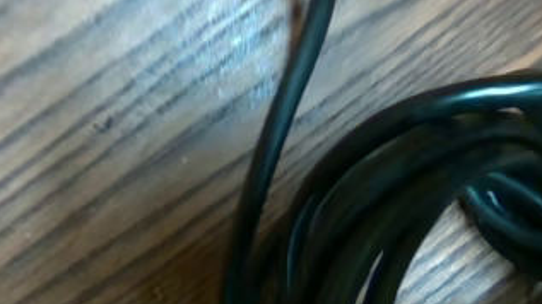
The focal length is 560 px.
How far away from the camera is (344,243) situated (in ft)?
0.35

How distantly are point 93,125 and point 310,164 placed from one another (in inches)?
1.85

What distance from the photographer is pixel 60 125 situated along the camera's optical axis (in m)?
0.12

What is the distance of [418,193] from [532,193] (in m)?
0.03

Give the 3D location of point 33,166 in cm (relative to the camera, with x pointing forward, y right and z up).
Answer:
(11.8, -5.0, -0.3)

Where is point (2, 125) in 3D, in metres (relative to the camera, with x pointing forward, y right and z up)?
(0.118, -0.056, 0.005)

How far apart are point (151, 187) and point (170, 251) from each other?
0.01 m

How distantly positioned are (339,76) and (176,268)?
0.06 m

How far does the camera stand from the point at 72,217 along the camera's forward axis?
119mm

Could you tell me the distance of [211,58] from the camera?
0.12 meters

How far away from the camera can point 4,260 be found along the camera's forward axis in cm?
11.8

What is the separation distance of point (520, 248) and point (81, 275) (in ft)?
0.31

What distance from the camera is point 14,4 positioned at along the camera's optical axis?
4.62 inches

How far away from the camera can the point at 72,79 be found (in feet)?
0.39

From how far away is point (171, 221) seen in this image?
12.1 cm

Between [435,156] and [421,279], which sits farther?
[421,279]

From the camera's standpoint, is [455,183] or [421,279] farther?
[421,279]

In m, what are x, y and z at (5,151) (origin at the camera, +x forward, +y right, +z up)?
(0.118, -0.055, 0.000)

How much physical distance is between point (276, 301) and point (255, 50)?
55 mm

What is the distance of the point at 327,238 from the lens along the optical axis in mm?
108
